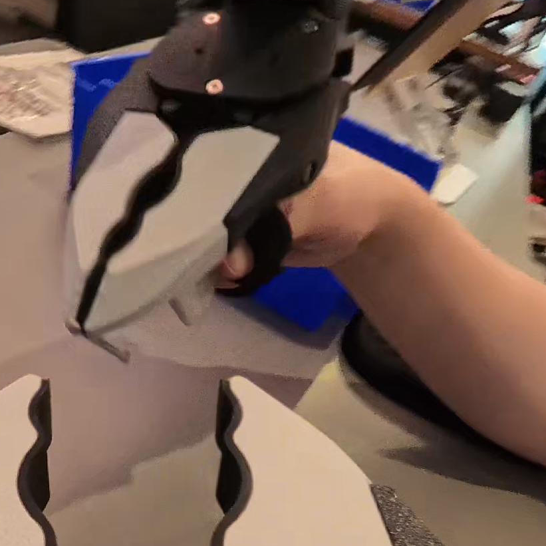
<question>Which is the more distant of the spot at column 331, row 3 and the spot at column 216, row 342? Use a full sentence.</question>
<answer>Measured from the camera, the farther of the spot at column 331, row 3 and the spot at column 216, row 342 is the spot at column 216, row 342.</answer>
<question>Now find how far the spot at column 444, row 438 is from the spot at column 330, row 277. Measure in cm. Use a full sentence.</question>
<answer>Measured point to point, the spot at column 330, row 277 and the spot at column 444, row 438 are 14.6 cm apart.</answer>
<question>What's the distance from my viewpoint to the spot at column 190, row 398? Measure in cm. Use a full sentence.</question>
<answer>The estimated depth of the spot at column 190, row 398 from the camera is 34.3 cm.</answer>
